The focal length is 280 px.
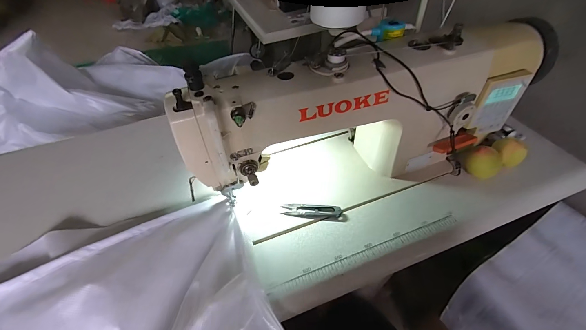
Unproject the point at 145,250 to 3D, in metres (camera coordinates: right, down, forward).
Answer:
(-0.215, 0.124, 0.406)

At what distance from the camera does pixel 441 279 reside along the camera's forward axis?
806mm

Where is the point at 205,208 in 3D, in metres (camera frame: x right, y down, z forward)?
(-0.150, 0.074, 0.478)

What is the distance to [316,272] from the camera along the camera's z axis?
1.320ft

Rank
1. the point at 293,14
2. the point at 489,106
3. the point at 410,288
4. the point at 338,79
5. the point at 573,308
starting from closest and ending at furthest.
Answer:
1. the point at 338,79
2. the point at 489,106
3. the point at 573,308
4. the point at 410,288
5. the point at 293,14

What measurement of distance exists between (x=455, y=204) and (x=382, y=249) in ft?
1.06

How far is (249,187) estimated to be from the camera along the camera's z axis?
528 millimetres

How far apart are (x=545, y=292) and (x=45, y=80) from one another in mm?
1524

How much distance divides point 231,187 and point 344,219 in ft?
0.62

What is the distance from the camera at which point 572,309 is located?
55.9cm

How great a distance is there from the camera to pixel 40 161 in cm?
64.0

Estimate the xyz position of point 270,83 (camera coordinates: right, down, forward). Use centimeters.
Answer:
(-2.8, -10.0, 34.5)

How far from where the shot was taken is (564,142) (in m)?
0.89

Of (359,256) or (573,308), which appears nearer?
(359,256)

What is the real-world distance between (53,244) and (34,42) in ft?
3.10

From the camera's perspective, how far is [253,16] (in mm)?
1195

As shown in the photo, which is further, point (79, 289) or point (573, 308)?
point (573, 308)

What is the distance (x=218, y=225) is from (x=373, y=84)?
1.032 ft

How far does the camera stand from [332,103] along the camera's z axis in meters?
0.35

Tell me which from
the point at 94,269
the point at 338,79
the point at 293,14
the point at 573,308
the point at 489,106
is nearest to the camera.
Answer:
the point at 338,79

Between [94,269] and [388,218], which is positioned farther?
[388,218]

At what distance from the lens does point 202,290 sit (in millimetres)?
372

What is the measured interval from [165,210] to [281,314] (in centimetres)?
25.9
